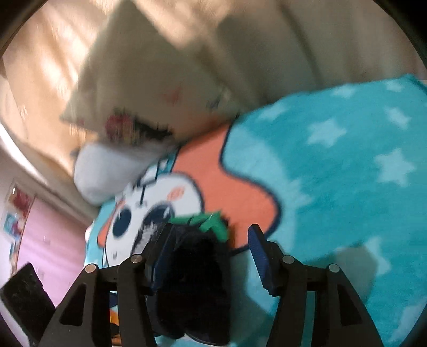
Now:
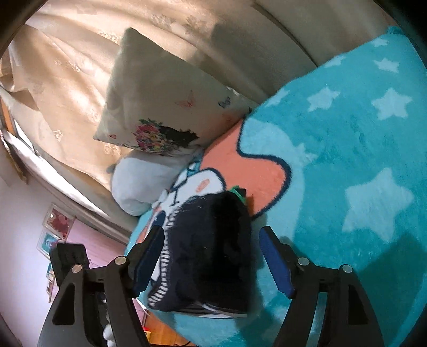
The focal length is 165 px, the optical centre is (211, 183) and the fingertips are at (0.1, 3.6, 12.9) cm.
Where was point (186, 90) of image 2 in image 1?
[175, 82]
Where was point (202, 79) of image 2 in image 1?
[194, 73]
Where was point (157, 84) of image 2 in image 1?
[142, 71]
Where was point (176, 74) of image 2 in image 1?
[167, 62]
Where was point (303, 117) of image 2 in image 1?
[301, 148]
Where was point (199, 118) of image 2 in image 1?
[181, 115]
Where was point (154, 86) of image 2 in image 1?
[138, 72]
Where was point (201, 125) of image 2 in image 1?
[181, 122]
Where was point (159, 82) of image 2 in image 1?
[145, 68]
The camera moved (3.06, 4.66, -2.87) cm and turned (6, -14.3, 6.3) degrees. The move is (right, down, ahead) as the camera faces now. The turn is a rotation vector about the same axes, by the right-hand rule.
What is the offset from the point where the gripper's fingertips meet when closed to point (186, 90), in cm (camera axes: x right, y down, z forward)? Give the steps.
Match in image 1: (175, 82)
Lens distortion: too large to triangulate
Estimated depth ≈ 26.9 cm
Right of the camera ≈ -4.5 cm
Down from the camera ≈ -17.4 cm
Offset = (right, down, depth) - fingertips = (-4.5, -17.4, 26.9) - (0.1, 3.6, 12.9) = (-4.6, -21.0, 14.0) cm
Between the fingers? no
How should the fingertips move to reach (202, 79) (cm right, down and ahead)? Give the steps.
Match in image 1: (194, 73)
Lens distortion: too large to triangulate
Estimated depth ≈ 26.3 cm
Right of the camera ≈ -1.6 cm
Down from the camera ≈ -19.5 cm
Offset = (right, down, depth) - fingertips = (-1.6, -19.5, 26.3) - (0.1, 3.6, 12.9) = (-1.7, -23.1, 13.4) cm
Between the fingers? no
